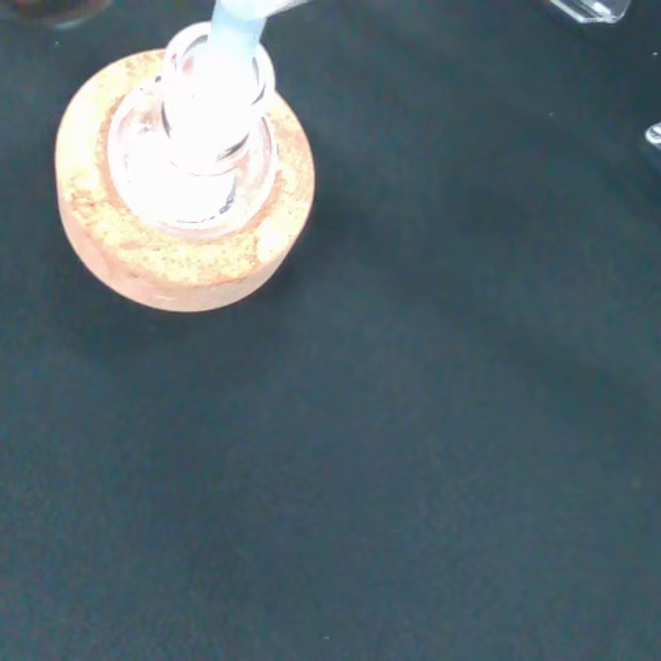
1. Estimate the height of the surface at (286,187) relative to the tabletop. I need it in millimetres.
approx. 28 millimetres
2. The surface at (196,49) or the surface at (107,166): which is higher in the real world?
the surface at (196,49)
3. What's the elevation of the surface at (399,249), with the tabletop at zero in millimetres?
approx. 0 millimetres
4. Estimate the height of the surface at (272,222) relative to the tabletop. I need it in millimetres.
approx. 28 millimetres
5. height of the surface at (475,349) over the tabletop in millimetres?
approx. 0 millimetres
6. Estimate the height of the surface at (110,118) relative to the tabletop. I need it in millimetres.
approx. 30 millimetres
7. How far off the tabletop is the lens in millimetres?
approx. 266 millimetres
